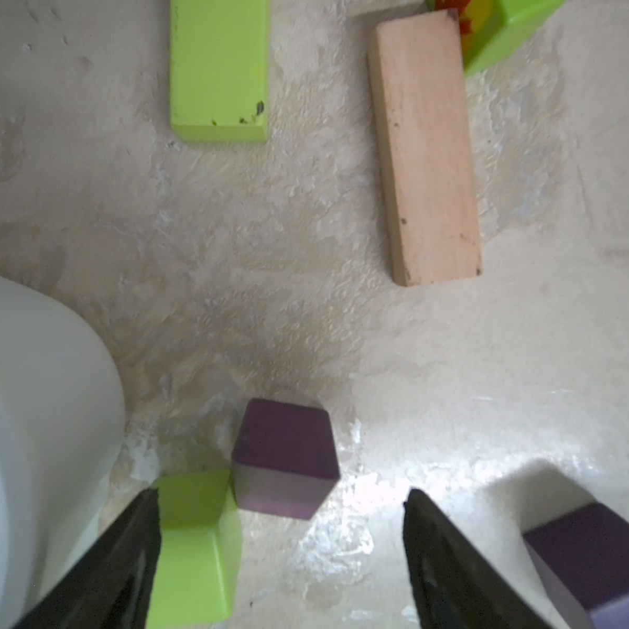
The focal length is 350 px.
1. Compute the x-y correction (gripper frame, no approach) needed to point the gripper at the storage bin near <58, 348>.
Left 6.1 cm, up 3.5 cm
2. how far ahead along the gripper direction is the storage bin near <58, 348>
1.8 cm
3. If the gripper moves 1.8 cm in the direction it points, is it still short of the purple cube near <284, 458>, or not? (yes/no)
No
